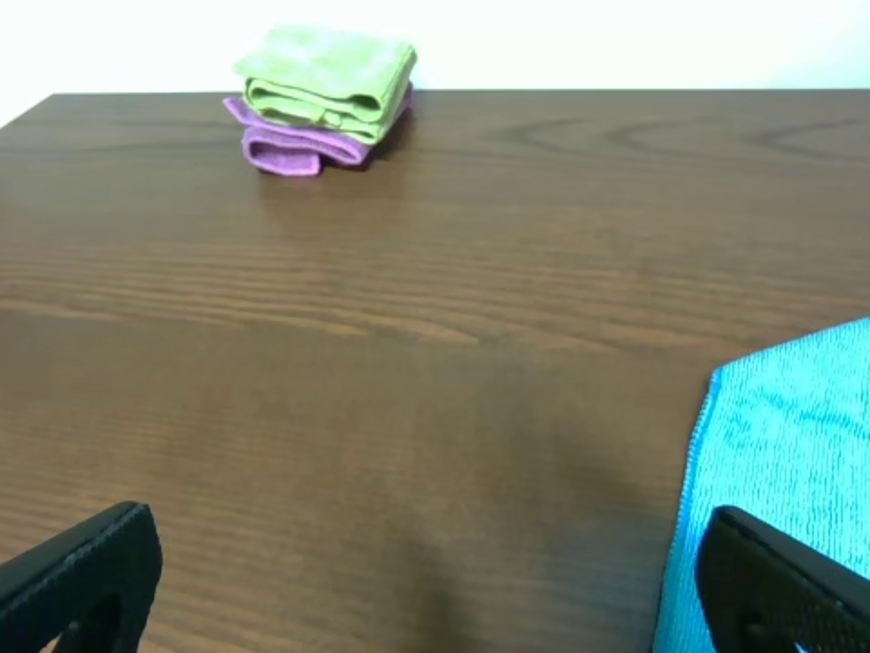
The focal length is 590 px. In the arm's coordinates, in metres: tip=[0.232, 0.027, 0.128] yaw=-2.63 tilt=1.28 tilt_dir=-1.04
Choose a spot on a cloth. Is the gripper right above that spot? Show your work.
Cloth: pixel (847, 432)
Spot straight below the gripper: below the image
Gap right in the image ≈ 0.183 m
Gap up in the image ≈ 0.114 m
Image right, in the arm's axes = (cos(yaw), sin(yaw)) = (cos(-2.63), sin(-2.63)) = (-0.872, -0.490)
Image up, in the arm's axes = (-sin(yaw), cos(yaw)) = (0.490, -0.872)
Move = gap right × image right + gap up × image up = 0.183 × (-0.872, -0.490) + 0.114 × (0.490, -0.872) = (-0.104, -0.189) m
New position = tip + move = (0.232, 0.027) + (-0.104, -0.189) = (0.128, -0.162) m
Length of the move = √((-0.104)² + (-0.189)²) = 0.216 m
Lined up (within 0.02 m)? 0.216 ≥ 0.02, so no
